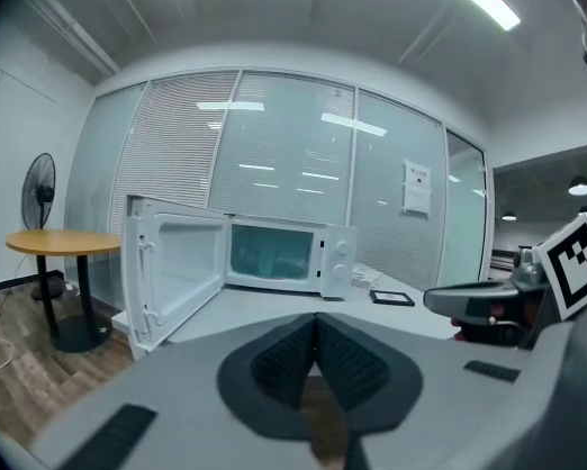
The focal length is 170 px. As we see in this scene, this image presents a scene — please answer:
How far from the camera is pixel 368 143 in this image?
1247mm

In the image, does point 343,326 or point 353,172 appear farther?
point 353,172

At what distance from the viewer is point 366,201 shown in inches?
49.92

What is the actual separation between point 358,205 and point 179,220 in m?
1.23

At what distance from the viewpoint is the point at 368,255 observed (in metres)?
1.29

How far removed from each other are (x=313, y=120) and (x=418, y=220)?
128.5cm

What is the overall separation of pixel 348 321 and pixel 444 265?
6.775ft

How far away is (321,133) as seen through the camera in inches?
48.34

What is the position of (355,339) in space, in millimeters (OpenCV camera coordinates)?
(30, 52, 73)

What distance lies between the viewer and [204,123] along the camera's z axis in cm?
119.1

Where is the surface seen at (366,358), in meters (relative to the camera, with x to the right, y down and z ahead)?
(0.031, 0.056, 0.062)

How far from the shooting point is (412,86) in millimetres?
1238

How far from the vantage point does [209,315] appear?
375mm

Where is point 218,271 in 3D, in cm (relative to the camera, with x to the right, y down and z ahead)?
(-23.6, 11.4, 51.3)

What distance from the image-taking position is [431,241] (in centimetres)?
132.3

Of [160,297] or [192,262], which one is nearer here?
[160,297]

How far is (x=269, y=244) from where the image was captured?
1.908ft

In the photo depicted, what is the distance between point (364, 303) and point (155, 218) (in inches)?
23.56

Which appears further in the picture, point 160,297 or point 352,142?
point 352,142

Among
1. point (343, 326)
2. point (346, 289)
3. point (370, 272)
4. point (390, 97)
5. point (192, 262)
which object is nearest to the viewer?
point (343, 326)

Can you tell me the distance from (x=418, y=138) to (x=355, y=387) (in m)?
1.99

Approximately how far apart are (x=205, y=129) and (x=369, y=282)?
1.59 metres

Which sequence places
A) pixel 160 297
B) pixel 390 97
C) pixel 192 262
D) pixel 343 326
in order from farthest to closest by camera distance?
pixel 390 97
pixel 192 262
pixel 160 297
pixel 343 326
